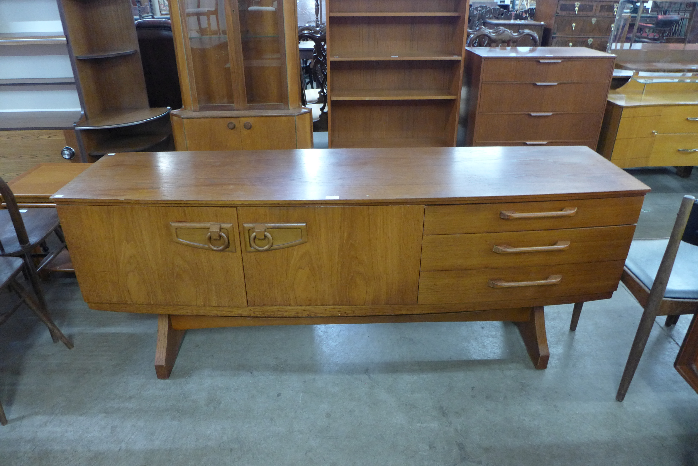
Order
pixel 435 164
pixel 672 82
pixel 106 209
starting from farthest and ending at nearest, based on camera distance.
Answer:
pixel 672 82
pixel 435 164
pixel 106 209

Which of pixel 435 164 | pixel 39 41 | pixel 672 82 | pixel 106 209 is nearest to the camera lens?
pixel 106 209

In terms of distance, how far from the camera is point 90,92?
119 inches

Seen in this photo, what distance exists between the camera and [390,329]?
2.03 meters

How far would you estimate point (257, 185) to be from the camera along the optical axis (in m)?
1.59

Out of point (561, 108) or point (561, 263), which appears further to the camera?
point (561, 108)

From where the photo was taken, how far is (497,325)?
6.74 ft

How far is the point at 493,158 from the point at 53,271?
6.75ft

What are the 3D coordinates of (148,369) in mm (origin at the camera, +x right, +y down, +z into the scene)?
(-757, 515, 1801)

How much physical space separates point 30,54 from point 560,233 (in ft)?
11.0

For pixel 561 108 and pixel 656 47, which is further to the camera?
pixel 656 47

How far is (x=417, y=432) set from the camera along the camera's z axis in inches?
61.1

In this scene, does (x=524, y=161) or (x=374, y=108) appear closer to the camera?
(x=524, y=161)

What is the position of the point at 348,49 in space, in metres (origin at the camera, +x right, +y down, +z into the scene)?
(0.00, -1.27, 3.30)

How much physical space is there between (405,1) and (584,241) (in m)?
2.29

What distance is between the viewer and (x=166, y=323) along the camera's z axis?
177 cm

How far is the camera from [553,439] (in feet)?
5.00

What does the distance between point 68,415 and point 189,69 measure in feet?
6.20

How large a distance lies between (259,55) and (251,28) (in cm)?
15

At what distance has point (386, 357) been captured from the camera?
187 cm

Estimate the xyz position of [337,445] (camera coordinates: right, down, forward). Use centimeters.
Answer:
(-4, 67, 151)

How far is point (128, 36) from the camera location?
3209 millimetres

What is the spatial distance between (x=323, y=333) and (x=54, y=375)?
1014 mm
